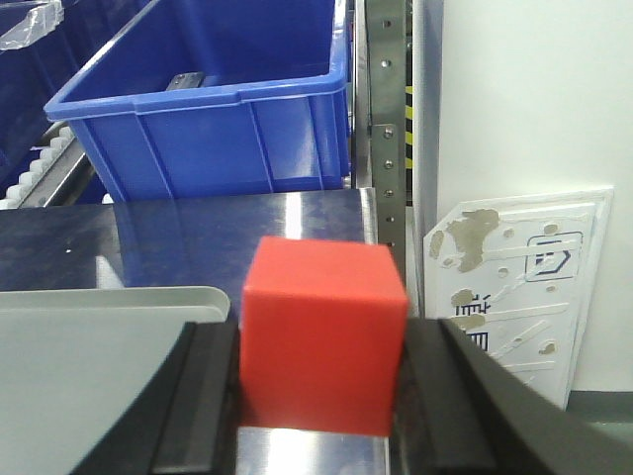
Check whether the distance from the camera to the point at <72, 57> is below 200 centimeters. Yes
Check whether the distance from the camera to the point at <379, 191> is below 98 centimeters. Yes
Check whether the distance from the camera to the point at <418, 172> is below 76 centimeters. No
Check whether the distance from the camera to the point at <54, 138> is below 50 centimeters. No
